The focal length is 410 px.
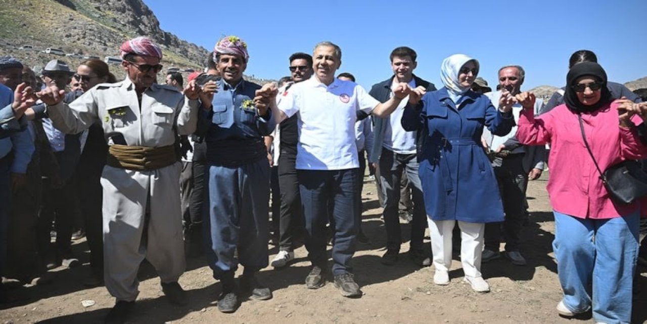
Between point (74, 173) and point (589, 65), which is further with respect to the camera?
point (74, 173)

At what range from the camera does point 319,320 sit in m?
3.28

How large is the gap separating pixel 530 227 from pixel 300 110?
13.9 feet

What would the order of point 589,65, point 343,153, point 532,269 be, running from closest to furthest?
point 589,65 → point 343,153 → point 532,269

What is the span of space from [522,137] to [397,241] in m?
1.85

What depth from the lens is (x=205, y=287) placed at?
395cm

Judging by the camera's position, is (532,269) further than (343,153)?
Yes

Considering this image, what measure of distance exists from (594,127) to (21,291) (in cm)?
507

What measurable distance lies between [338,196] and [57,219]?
10.9 ft

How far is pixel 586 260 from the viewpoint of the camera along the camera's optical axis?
308 centimetres

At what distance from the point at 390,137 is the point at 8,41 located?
42740mm

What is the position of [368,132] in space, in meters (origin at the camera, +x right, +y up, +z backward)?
(0.60, 0.39, -5.43)

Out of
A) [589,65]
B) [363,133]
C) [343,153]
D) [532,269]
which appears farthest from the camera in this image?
[363,133]

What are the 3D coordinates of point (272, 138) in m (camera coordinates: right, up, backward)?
(-0.69, 0.31, -5.49)

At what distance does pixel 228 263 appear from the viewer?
136 inches

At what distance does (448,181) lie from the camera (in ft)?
12.5

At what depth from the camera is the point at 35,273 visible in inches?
151

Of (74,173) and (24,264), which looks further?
(74,173)

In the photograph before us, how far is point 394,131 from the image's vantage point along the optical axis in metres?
4.55

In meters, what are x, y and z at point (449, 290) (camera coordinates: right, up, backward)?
(1.18, -1.20, -3.81)

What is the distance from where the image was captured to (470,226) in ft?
12.5

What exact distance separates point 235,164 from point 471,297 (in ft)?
7.86

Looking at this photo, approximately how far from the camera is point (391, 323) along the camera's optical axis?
321cm
